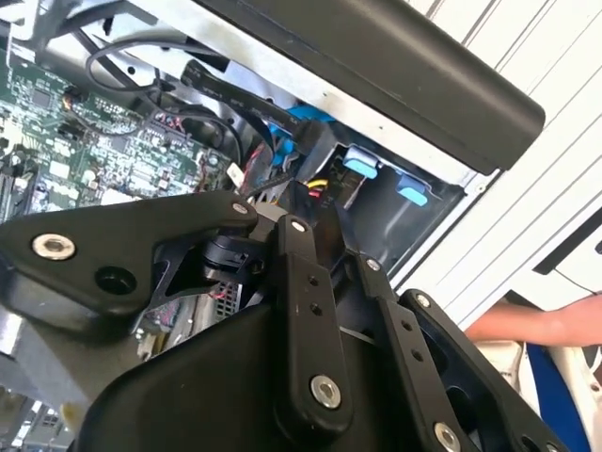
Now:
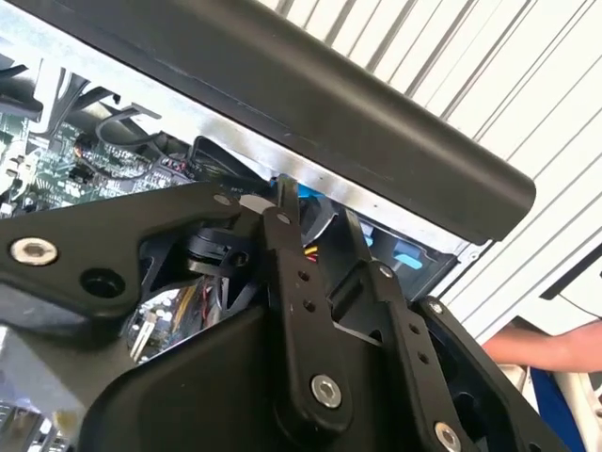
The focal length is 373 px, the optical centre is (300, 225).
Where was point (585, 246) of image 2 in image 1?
[583, 212]
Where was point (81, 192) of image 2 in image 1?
[71, 151]
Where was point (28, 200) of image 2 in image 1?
[16, 158]
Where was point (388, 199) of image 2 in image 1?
[395, 120]
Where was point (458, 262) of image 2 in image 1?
[465, 194]
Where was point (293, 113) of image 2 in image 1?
[296, 17]
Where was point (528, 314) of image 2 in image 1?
[521, 288]
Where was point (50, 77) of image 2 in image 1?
out of view
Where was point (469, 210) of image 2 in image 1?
[478, 135]
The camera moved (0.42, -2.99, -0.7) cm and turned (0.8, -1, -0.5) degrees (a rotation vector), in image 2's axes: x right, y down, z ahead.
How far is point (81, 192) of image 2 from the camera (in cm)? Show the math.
Match in image 1: (71, 151)
Lens distortion: small
With the camera's turn undone = (71, 151) rotated by (-0.8, 1, 0.5) degrees = (81, 155)
Shift in y = 155 - 192 = -37 px
Pixels from centre = 155 - 225 = -70 px
Depth = (focal length * move down - pixels from centre * move ahead) / shift = (373 * (-2.99) - (-70) * (-0.7)) / (-37) = (-1115.27 - 49) / (-37) = -1164.27 / (-37) = 31.5 cm
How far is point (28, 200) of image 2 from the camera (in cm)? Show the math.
Match in image 1: (16, 158)
Lens distortion: small
With the camera's turn undone = (16, 158) rotated by (-0.8, 1, 0.5) degrees = (27, 162)
Shift in y = 162 - 200 = -38 px
Pixels from centre = 162 - 225 = -63 px
Depth = (focal length * move down - pixels from centre * move ahead) / shift = (373 * (-2.99) - (-63) * (-0.7)) / (-38) = (-1115.27 - 44.1) / (-38) = -1159.37 / (-38) = 30.5 cm
